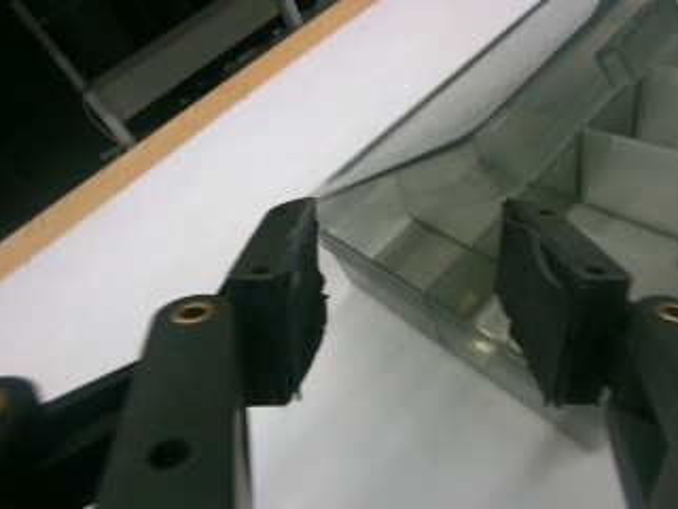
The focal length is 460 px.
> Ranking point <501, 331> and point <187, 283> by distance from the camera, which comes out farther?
Point <187, 283>
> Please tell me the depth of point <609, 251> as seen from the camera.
Roughly 180 mm
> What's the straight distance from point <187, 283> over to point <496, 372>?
Roughly 178 mm
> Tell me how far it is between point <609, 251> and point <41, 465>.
Roughly 192 mm
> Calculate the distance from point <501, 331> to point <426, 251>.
Roughly 57 mm
